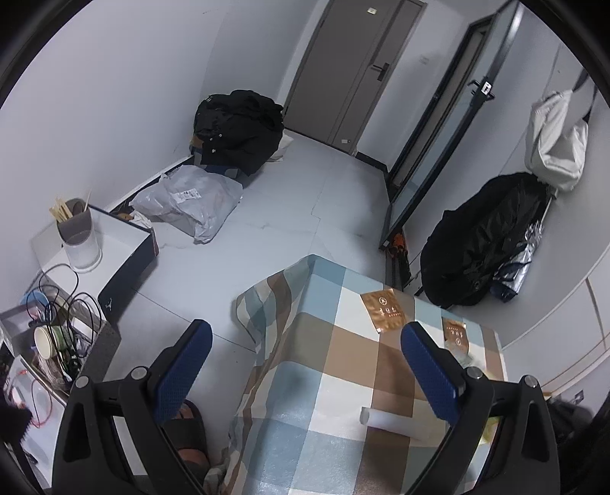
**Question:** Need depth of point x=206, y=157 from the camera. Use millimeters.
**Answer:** 878 mm

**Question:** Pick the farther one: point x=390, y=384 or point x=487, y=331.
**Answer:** point x=487, y=331

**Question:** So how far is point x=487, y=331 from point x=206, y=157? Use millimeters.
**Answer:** 1113 mm

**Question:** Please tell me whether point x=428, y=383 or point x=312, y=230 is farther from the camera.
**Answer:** point x=312, y=230

